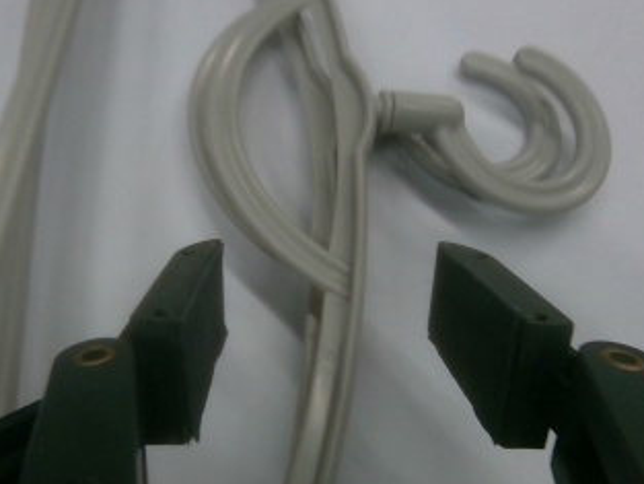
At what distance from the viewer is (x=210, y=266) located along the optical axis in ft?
0.29

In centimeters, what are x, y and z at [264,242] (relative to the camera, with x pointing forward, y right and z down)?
(12.5, -1.6, 0.0)

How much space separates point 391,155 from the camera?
0.16 meters

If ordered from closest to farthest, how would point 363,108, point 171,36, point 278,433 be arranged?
point 278,433 < point 363,108 < point 171,36

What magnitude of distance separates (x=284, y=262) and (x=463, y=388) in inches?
2.24

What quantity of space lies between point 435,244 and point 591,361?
0.267 ft

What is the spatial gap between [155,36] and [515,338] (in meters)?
0.17

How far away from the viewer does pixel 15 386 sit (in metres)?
0.12

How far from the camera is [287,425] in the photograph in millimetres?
119

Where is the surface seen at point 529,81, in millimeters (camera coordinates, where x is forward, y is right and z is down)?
(176, 79, -61)

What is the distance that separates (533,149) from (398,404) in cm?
10.2

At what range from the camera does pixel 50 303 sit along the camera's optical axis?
0.13 meters

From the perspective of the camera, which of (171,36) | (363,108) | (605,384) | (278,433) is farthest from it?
(171,36)

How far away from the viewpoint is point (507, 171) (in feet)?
0.51

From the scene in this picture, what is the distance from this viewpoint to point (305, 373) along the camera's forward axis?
0.12m

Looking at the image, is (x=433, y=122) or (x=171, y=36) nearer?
(x=433, y=122)

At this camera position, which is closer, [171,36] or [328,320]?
[328,320]

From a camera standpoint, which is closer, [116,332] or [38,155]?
[116,332]

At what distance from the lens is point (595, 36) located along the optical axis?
0.20 metres

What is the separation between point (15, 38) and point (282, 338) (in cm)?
16.0

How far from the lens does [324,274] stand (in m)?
0.12

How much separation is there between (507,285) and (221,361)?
0.08 m

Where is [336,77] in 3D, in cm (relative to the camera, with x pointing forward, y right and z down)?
(15.1, 0.5, -5.5)
